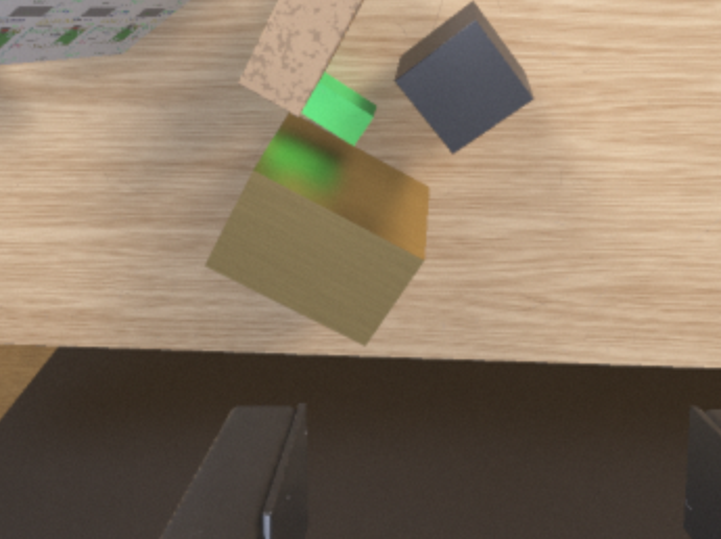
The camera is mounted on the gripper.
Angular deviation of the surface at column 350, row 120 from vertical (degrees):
89°
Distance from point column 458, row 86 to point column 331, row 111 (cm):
9.7 cm
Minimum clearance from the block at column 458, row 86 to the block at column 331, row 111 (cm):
3.5 cm
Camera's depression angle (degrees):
58°
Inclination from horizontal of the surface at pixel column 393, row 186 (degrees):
90°
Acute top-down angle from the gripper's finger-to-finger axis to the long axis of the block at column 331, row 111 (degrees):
34°
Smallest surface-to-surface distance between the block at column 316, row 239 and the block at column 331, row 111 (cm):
1.0 cm
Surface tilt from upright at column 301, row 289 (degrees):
90°
